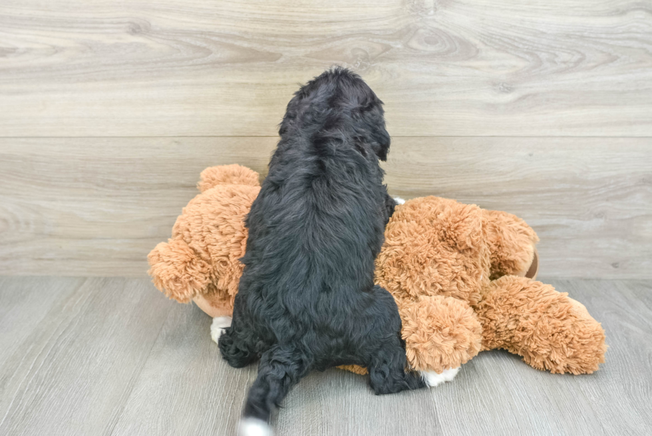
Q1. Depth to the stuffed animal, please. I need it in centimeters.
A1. Roughly 57.6 cm.

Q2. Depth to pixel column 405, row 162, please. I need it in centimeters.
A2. 70.5 cm from the camera.

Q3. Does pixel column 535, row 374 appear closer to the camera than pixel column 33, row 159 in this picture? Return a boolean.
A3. true

